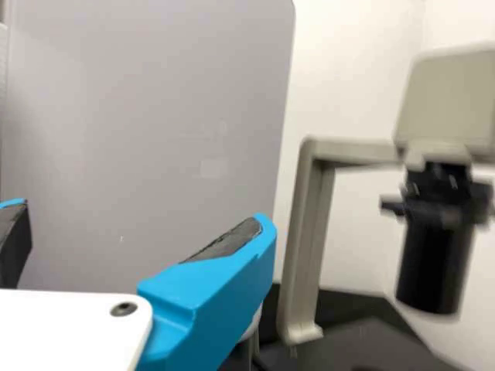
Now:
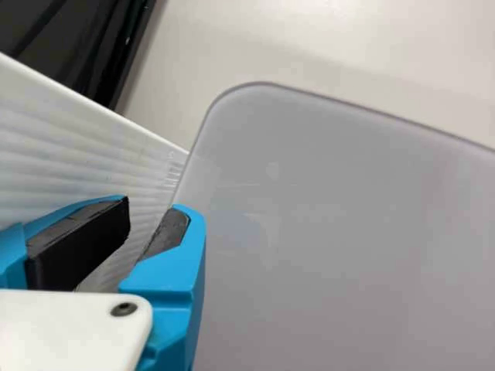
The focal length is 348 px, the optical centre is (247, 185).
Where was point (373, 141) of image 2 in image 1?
out of view
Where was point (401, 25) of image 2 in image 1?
out of view
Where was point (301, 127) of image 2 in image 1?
out of view
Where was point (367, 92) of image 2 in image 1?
out of view
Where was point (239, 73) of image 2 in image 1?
out of view
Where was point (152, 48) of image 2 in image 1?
out of view
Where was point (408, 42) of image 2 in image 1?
out of view
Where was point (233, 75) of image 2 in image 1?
out of view
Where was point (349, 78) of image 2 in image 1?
out of view
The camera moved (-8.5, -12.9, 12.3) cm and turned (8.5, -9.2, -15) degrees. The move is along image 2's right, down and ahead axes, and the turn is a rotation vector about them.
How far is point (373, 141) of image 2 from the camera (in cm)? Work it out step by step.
Same point in image 1: out of view, so can't triangulate
Depth by eye ≈ 22.6 cm
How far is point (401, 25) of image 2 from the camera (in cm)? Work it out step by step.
Same point in image 1: out of view, so can't triangulate
Depth by eye ≈ 68.9 cm
